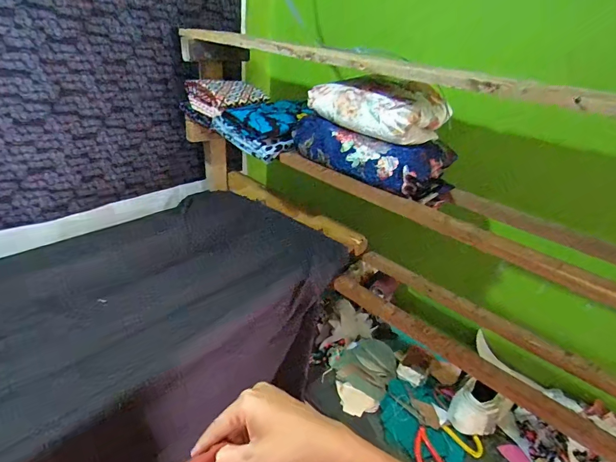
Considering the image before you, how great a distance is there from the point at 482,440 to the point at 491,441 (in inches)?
0.84

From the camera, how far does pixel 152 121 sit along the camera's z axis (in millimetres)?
1030

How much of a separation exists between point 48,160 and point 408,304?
1.047 m

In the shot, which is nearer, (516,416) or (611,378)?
(611,378)

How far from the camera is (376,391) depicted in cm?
82.8

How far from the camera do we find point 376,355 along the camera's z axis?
2.864 feet

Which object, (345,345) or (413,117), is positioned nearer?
(413,117)

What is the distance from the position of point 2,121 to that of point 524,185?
114.5cm

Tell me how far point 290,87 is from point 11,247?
113.4cm

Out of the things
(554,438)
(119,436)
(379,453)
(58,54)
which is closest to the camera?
(379,453)

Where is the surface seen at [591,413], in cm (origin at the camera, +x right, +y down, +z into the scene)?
(63.6, 40.9, 81.2)

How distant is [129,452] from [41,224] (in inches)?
24.62

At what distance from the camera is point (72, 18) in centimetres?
79.7

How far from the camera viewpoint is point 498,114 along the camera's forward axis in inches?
37.13

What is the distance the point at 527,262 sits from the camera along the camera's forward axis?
533mm

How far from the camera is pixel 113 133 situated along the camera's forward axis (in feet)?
3.156

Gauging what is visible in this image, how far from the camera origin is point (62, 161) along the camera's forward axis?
898 millimetres

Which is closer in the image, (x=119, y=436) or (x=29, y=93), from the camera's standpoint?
(x=119, y=436)

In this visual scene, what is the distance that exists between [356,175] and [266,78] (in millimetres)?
716

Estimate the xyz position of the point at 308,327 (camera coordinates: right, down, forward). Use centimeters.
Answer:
(0.1, 21.5, 81.1)

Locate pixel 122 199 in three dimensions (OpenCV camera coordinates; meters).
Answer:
(-0.535, -0.092, 1.042)

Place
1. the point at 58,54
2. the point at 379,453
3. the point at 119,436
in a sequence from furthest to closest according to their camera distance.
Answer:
the point at 58,54 → the point at 119,436 → the point at 379,453

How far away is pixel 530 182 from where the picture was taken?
2.525 feet
